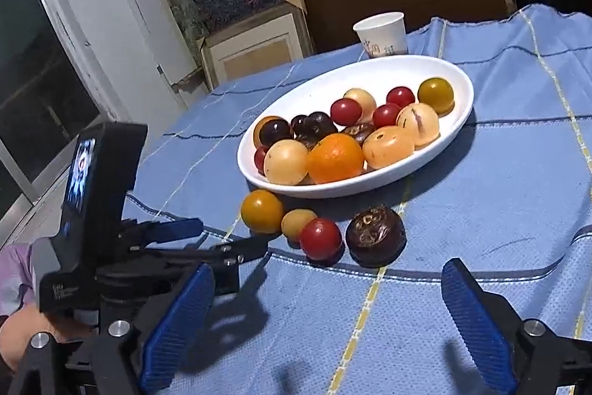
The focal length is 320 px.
[request] If you tore the picture into two strips with a vertical tear separating the yellow-orange fruit @ x=262, y=211 from the dark brown fruit @ x=374, y=233, which strip would the yellow-orange fruit @ x=262, y=211 be on, the right or left strip? Return JSON.
[reply] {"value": "left"}
[request] If held right in front of the wrist camera, which would block less of the view, the white paper cup or the red tomato @ x=320, y=237? Return JSON.
[reply] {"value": "the red tomato"}
[request] Suppose the length of the red tomato @ x=320, y=237 minus the length of the white paper cup came out below zero. Must something have gone wrong? Return JSON.
[reply] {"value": "no"}
[request] If the camera image is displayed rotated a half-turn, which side, right or left, would the yellow-orange fruit @ x=262, y=211 be on relative to the white paper cup? Return JSON.
[reply] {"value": "right"}
